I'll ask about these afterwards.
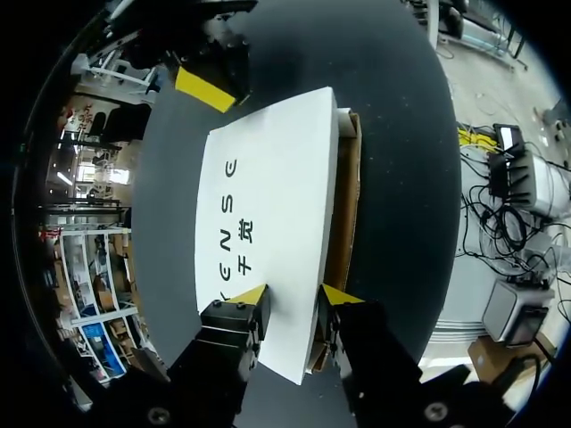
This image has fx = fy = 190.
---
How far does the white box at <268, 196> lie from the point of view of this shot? 4.6 inches
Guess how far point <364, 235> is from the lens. 5.6 inches
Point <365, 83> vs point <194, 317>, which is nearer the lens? point <365, 83>
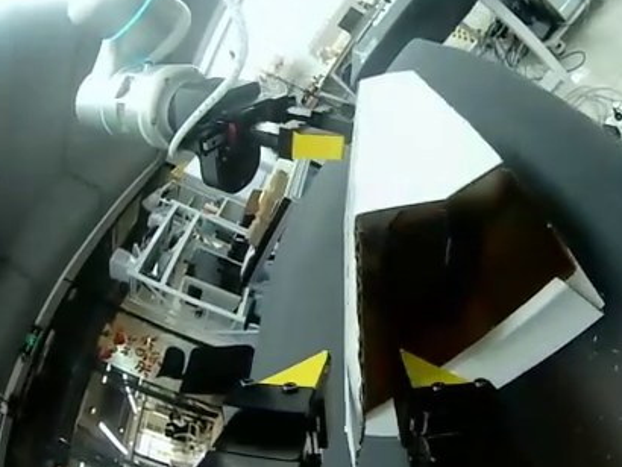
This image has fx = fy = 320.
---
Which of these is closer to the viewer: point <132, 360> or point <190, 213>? point <132, 360>
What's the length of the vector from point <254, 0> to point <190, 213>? 119.6 inches
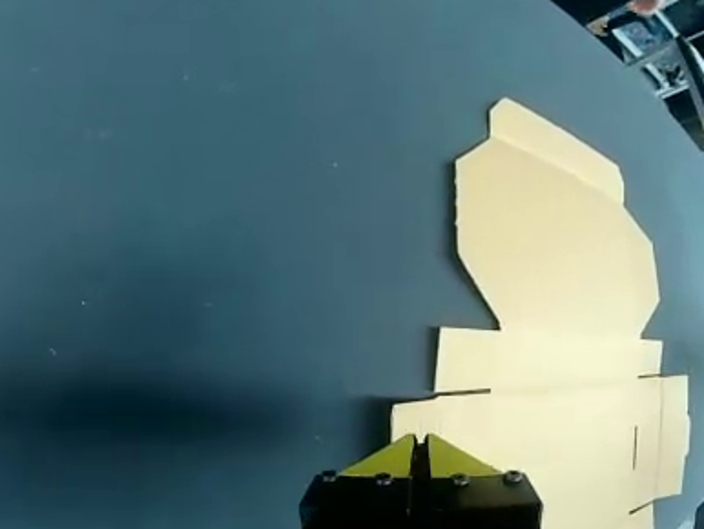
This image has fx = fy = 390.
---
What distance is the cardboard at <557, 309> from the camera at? 9.7 inches
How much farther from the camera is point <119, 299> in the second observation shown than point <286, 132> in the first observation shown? 110.3 inches
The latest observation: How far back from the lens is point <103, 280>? 6.0 inches
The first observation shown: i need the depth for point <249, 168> 5.0 inches
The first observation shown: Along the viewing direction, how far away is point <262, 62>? 7.6 inches
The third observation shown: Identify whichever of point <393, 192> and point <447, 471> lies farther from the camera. point <393, 192>
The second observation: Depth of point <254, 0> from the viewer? 140.8 inches
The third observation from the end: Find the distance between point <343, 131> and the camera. 4.7 inches
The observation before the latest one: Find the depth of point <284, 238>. 36.1 inches
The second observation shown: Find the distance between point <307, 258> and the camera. 23.5 inches
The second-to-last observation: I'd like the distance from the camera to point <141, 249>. 119.4 inches
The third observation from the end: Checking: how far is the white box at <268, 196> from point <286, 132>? 1.7 inches
